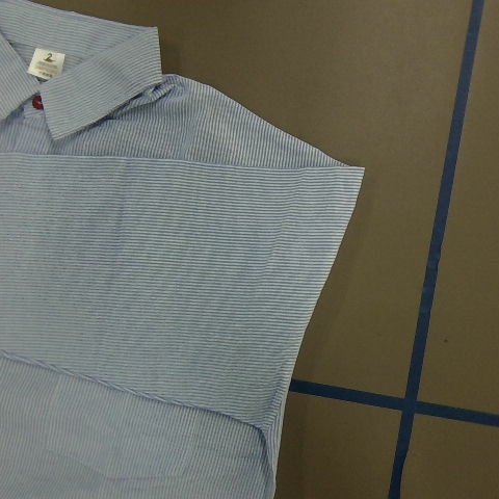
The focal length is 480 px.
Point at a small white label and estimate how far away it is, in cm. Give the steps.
Position in the image: (47, 62)
Edge pixels: (31, 61), (62, 68)
Span in pixels = √((62 - 31)² + (68 - 61)²) = 32 px
Actual span ≈ 2.6 cm
Depth = focal length × actual span / span in pixels = 480 × 2.6 / 32 = 39.0 cm
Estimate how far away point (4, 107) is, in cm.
38.7
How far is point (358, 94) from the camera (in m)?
0.41
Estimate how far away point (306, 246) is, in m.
0.39
